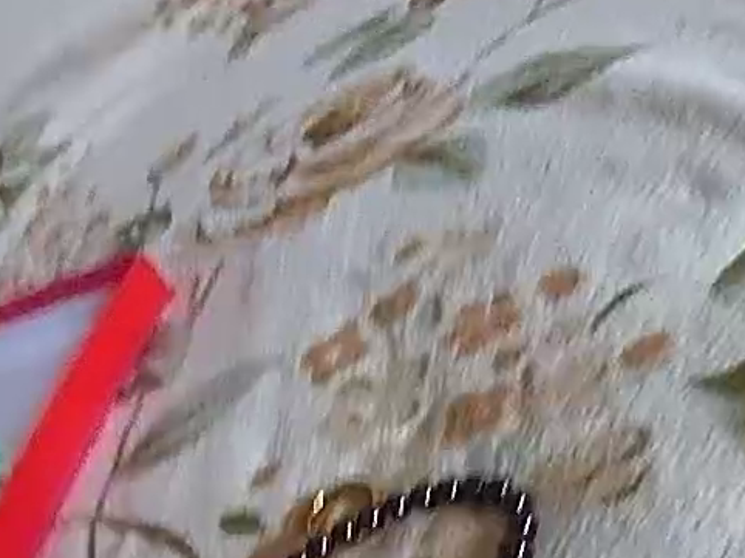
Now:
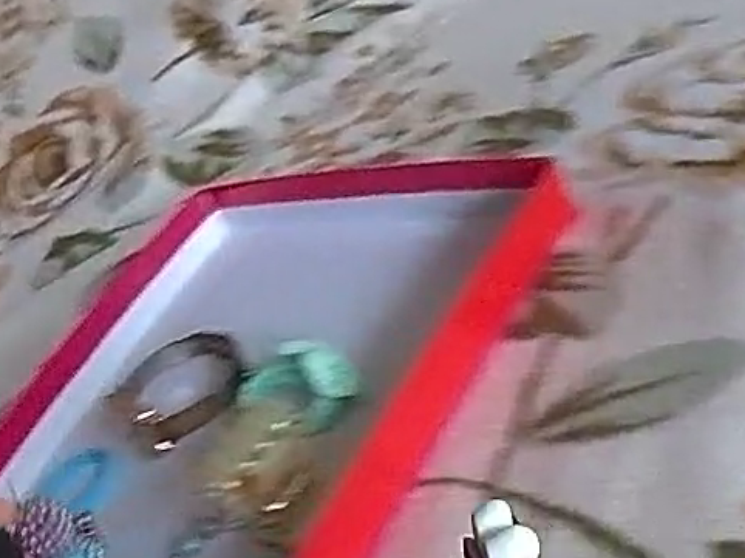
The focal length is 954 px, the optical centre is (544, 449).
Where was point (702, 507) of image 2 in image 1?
[220, 492]
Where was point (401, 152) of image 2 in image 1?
[55, 273]
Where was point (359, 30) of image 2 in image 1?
[36, 175]
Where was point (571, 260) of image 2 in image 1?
[165, 329]
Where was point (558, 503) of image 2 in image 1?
[132, 517]
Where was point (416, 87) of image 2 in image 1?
[76, 215]
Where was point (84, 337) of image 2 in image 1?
out of view
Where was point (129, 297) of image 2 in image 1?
out of view
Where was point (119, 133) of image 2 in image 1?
out of view
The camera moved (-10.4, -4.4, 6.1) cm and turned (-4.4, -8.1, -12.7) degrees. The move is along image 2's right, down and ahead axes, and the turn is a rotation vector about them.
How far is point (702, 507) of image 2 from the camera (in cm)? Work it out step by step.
Match in image 1: (220, 492)
Lens distortion: too large to triangulate
Depth by eye ≈ 25.0 cm
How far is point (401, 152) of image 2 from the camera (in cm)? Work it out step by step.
Match in image 1: (55, 273)
Lens distortion: too large to triangulate
Depth by eye ≈ 45.7 cm
